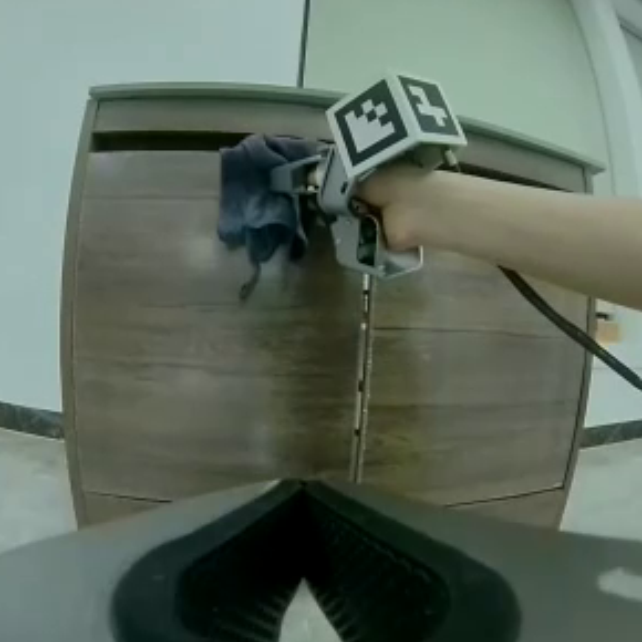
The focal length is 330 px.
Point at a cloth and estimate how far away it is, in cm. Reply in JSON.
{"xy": [257, 220], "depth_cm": 34.7}
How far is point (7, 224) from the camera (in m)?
0.856
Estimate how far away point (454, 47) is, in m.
1.082
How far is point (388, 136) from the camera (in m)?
0.218
